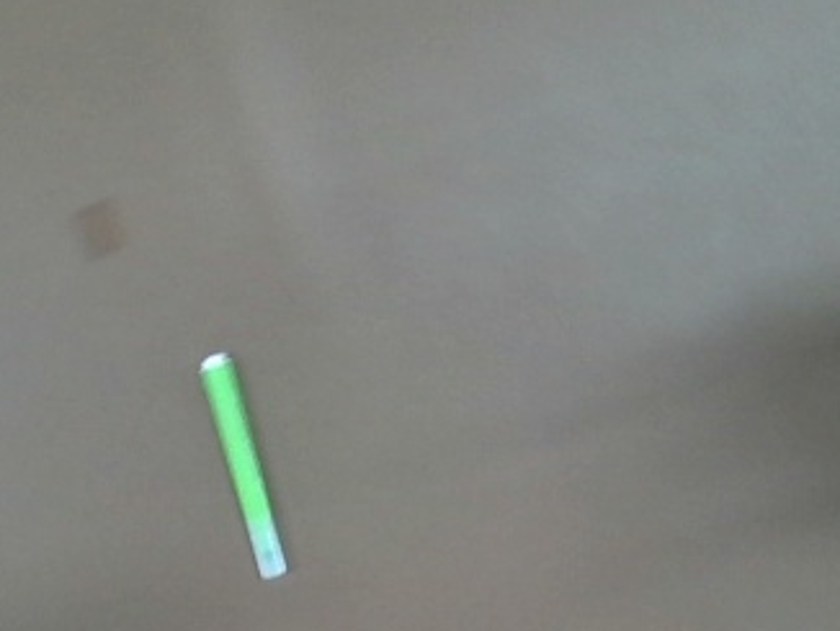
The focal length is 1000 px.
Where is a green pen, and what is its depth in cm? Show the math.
Position in the image: (220, 377)
Endpoints: (214, 354), (272, 578)
Size in the image = √((272 - 214)² + (578 - 354)²) = 231 px
Physical size ≈ 13.6 cm
Depth = focal length × physical size / size in the image = 1000 × 13.6 / 231 = 58.9 cm
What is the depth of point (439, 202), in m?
0.569
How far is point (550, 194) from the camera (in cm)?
56.8
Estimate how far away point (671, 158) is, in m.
0.565
